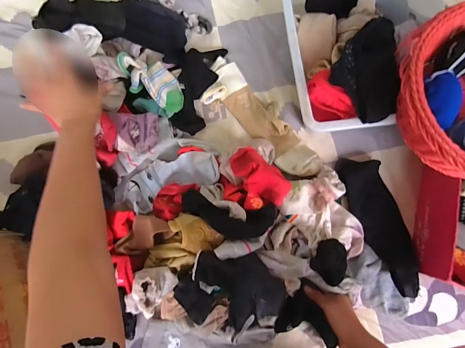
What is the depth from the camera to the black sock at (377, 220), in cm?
51.4
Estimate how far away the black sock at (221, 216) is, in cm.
48.5
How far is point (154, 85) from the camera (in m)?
0.534
